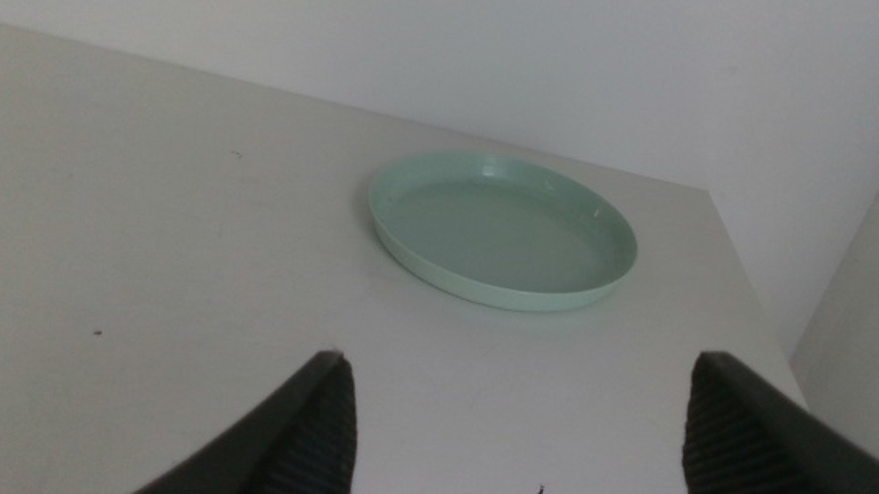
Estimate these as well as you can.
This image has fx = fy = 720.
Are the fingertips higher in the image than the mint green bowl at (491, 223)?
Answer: no
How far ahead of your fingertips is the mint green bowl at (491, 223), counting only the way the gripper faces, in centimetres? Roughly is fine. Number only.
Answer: 38
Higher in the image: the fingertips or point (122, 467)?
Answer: the fingertips
